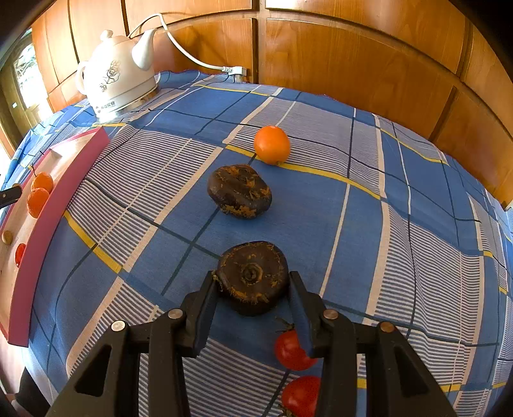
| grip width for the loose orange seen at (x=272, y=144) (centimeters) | 3.3 |
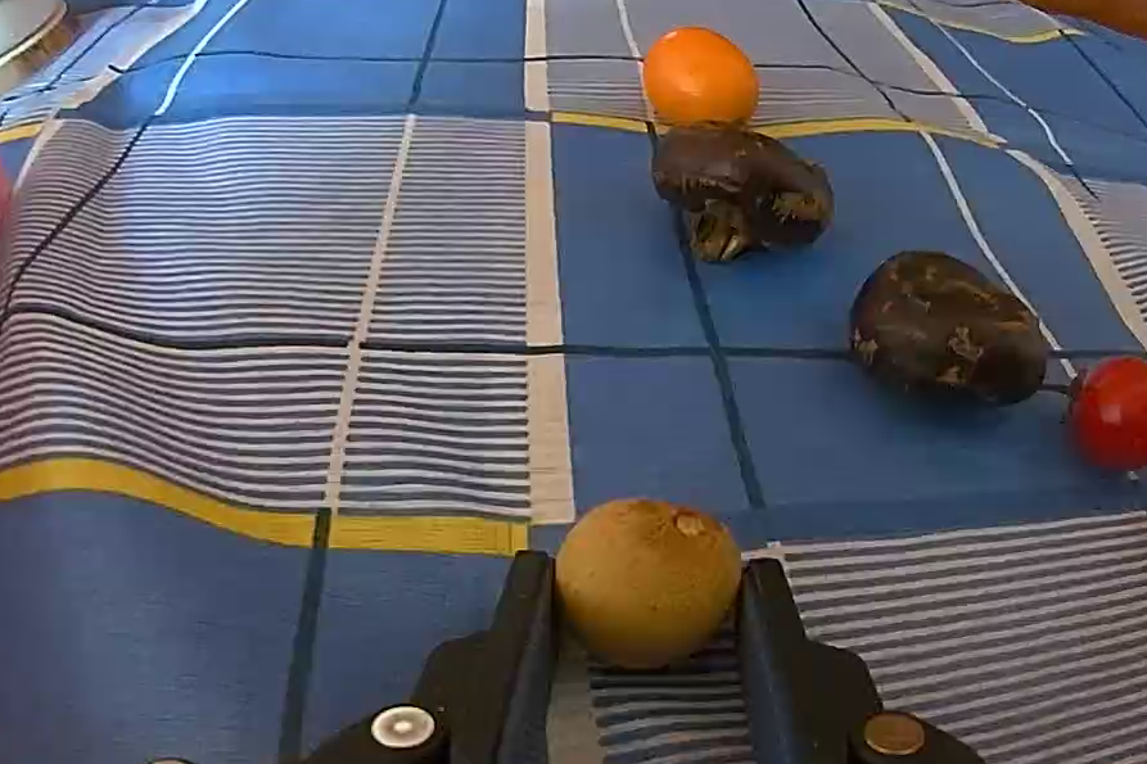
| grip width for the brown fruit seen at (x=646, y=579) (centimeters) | 2.6 |
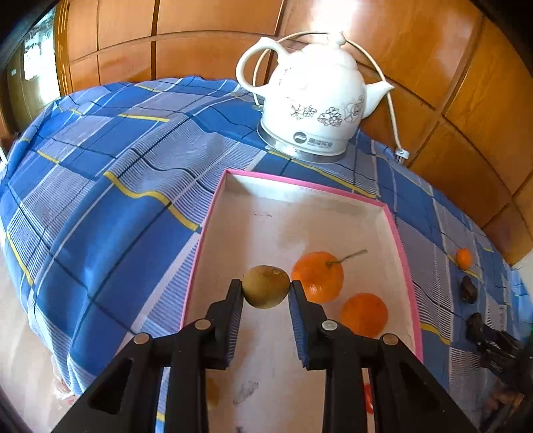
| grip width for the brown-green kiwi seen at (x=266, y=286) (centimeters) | 2.5 |
